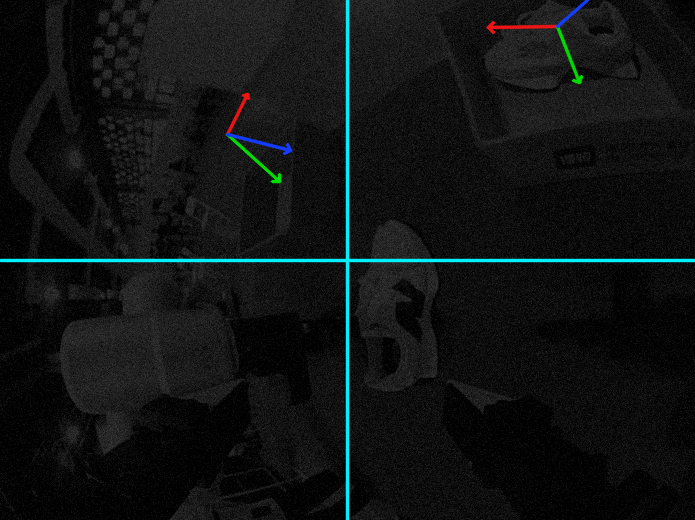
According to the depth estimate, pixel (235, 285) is 369.9 centimeters from the camera.
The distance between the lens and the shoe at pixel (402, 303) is 40.5 centimeters.
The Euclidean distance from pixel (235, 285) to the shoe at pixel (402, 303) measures 372.0 centimeters.
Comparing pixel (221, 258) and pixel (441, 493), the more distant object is pixel (221, 258).
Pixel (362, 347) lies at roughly 56.3 centimeters from the camera.
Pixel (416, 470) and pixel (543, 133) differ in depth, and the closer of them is pixel (543, 133).
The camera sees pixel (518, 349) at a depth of 31.7 centimeters.
